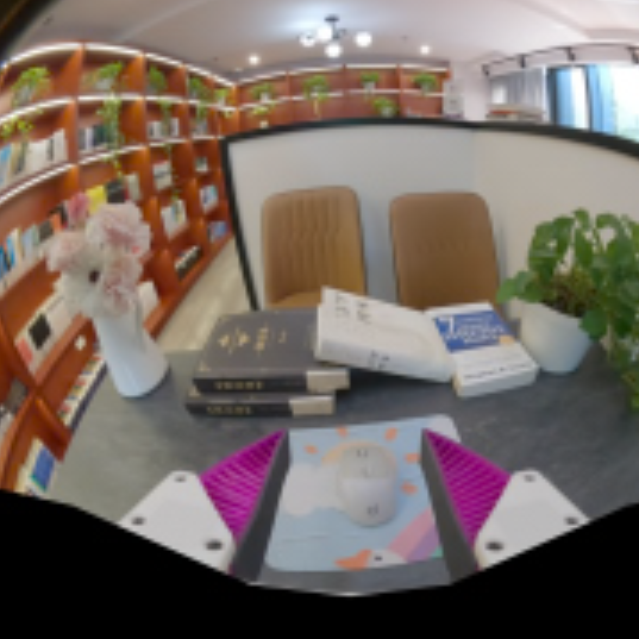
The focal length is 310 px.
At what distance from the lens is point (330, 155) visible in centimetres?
121.8

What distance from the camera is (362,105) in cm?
368.9

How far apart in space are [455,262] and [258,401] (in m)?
0.882

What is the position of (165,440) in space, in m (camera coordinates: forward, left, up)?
(0.419, 0.245, -0.189)

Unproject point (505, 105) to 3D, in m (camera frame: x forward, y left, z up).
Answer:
(0.810, -0.681, 0.820)

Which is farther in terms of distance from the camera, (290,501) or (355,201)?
(355,201)

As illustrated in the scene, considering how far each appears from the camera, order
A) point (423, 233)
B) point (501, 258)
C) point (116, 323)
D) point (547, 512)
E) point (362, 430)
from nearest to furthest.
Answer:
point (547, 512) < point (362, 430) < point (116, 323) < point (423, 233) < point (501, 258)

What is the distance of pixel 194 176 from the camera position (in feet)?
9.022

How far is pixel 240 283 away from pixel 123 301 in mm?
2426

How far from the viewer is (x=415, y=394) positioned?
0.445 m

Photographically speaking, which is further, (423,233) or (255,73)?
(255,73)

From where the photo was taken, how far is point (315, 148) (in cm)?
120.4

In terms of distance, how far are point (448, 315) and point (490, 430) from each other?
0.246 meters

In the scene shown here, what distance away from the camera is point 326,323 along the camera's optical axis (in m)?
0.442

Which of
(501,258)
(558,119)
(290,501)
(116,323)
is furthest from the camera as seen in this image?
(558,119)

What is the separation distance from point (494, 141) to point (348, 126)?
0.618m

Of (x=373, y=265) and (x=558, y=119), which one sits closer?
(x=373, y=265)

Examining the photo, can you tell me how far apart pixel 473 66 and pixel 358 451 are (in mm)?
5109

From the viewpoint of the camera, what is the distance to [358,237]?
122.8cm

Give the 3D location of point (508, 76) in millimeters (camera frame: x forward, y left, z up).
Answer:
(2550, -2408, 3257)

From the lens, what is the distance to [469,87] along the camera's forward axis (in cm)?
317.2

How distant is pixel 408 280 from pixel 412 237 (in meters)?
0.147

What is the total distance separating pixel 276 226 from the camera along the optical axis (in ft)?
4.029
